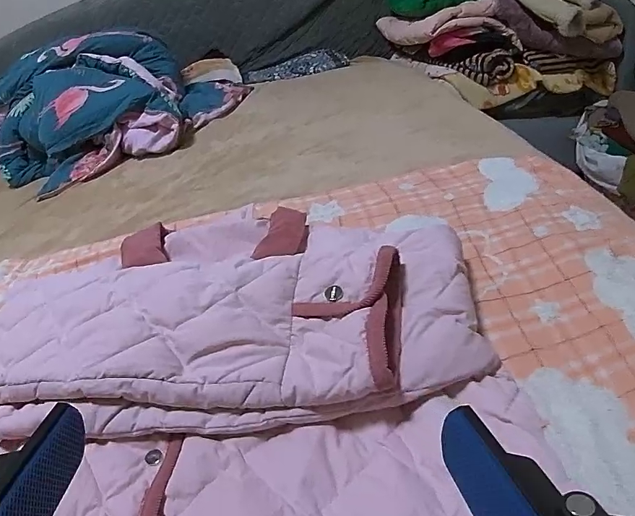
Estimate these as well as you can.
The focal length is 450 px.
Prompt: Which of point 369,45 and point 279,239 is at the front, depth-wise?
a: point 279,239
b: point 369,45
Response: a

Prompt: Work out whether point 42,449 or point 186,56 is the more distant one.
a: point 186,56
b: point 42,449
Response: a

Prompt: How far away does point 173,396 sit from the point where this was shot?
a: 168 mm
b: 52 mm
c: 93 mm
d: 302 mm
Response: d

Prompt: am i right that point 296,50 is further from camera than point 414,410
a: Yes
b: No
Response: a

